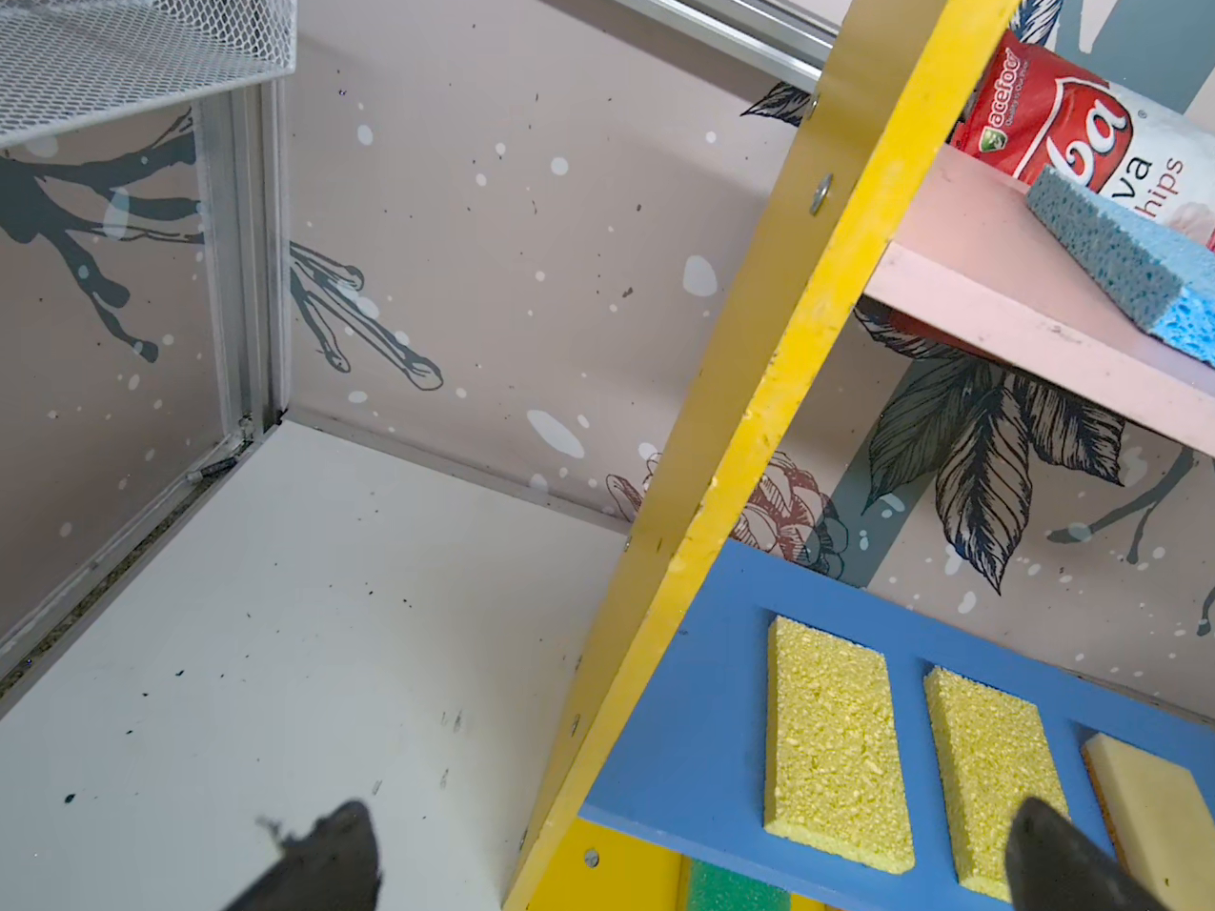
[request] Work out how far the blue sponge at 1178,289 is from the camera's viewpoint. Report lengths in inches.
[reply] 6 inches, roughly.
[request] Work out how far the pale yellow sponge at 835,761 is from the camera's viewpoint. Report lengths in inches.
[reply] 13 inches, roughly.
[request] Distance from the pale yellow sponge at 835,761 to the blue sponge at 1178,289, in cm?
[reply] Around 27 centimeters.
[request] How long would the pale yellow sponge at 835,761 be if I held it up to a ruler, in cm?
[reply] That's around 12 centimeters.
